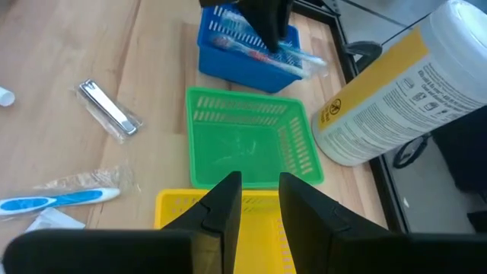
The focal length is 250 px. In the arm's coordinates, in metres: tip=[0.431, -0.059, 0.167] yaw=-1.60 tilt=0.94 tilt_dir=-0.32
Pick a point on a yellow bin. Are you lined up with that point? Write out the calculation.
Yellow bin: at (264, 257)
Going straight down, the gripper lands at: (189, 236)
Gap right in the image ≈ 0.085 m
Gap up in the image ≈ -0.018 m
Image right, in the arm's axes = (cos(yaw), sin(yaw)) = (cos(-1.60), sin(-1.60)) = (-0.029, -1.000)
Image up, in the arm's axes = (-sin(yaw), cos(yaw)) = (1.000, -0.029)
Move = gap right × image right + gap up × image up = 0.085 × (-0.029, -1.000) + (-0.018) × (1.000, -0.029) = (-0.020, -0.084) m
Target = tip + move = (0.431, -0.059) + (-0.020, -0.084) = (0.411, -0.143) m
Length of the move = √((-0.020)² + (-0.084)²) = 0.086 m
Lined up (within 0.02 m)? 0.086 ≥ 0.02, so no
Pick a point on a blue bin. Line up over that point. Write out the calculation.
Blue bin: at (230, 65)
Going straight down, the gripper lands at: (189, 236)
Gap right in the image ≈ 0.028 m
Gap up in the image ≈ 0.219 m
Image right, in the arm's axes = (cos(yaw), sin(yaw)) = (cos(-1.60), sin(-1.60)) = (-0.029, -1.000)
Image up, in the arm's axes = (-sin(yaw), cos(yaw)) = (1.000, -0.029)
Move = gap right × image right + gap up × image up = 0.028 × (-0.029, -1.000) + 0.219 × (1.000, -0.029) = (0.218, -0.034) m
Target = tip + move = (0.431, -0.059) + (0.218, -0.034) = (0.649, -0.093) m
Length of the move = √(0.218² + (-0.034)²) = 0.221 m
Already lined up (within 0.02 m)? 0.221 ≥ 0.02, so no
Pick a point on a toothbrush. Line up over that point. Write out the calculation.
Toothbrush: at (20, 205)
Going straight down, the gripper lands at: (189, 236)
Gap right in the image ≈ -0.147 m
Gap up in the image ≈ 0.016 m
Image right, in the arm's axes = (cos(yaw), sin(yaw)) = (cos(-1.60), sin(-1.60)) = (-0.029, -1.000)
Image up, in the arm's axes = (-sin(yaw), cos(yaw)) = (1.000, -0.029)
Move = gap right × image right + gap up × image up = -0.147 × (-0.029, -1.000) + 0.016 × (1.000, -0.029) = (0.020, 0.147) m
Target = tip + move = (0.431, -0.059) + (0.020, 0.147) = (0.451, 0.088) m
Length of the move = √(0.020² + 0.147²) = 0.148 m
Already lined up (within 0.02 m)? 0.148 ≥ 0.02, so no
